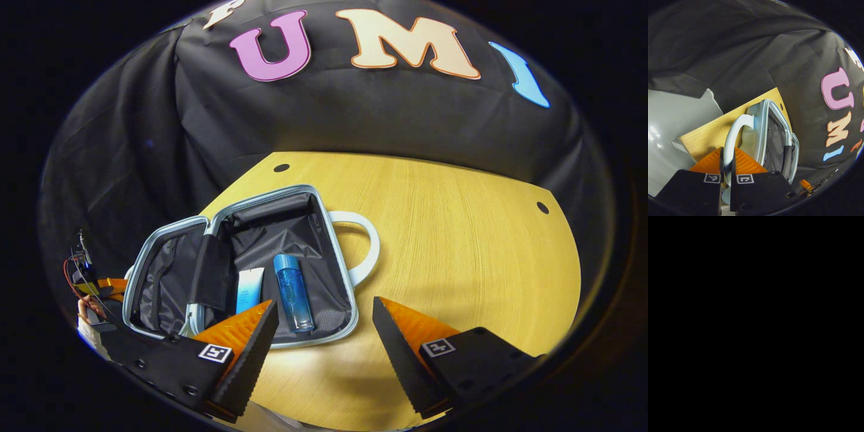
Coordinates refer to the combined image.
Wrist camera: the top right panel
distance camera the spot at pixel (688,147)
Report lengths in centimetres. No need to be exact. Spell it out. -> Nine centimetres
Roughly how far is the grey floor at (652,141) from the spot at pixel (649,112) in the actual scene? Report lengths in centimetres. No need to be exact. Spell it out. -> Twenty-six centimetres
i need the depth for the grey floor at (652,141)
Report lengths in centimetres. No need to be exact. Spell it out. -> Thirty-four centimetres
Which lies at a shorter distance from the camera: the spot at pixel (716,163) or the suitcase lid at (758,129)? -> The spot at pixel (716,163)
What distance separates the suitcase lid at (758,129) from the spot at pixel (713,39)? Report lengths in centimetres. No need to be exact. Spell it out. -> Forty-nine centimetres
